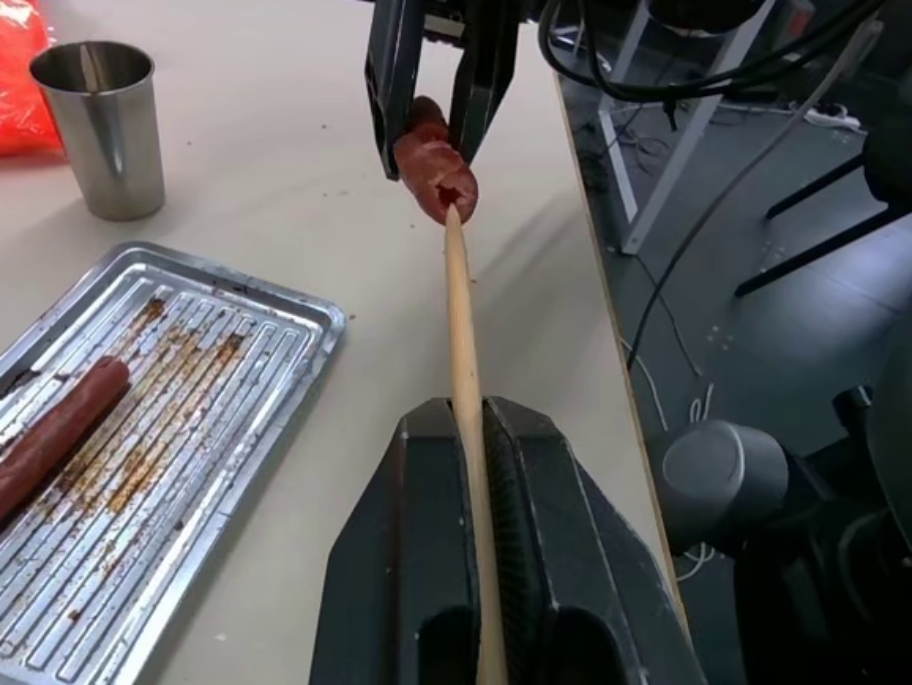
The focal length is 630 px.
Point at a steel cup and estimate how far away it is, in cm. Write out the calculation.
Location: (101, 123)
Edges: (63, 147), (155, 108)
Size in the image = √((155 - 63)² + (147 - 108)²) = 100 px
Real size ≈ 5.4 cm
Distance from the camera = focal length × real size / size in the image = 630 × 5.4 / 100 = 34.0 cm
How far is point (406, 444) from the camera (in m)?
0.08
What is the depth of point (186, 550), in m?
0.24
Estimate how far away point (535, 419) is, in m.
0.09
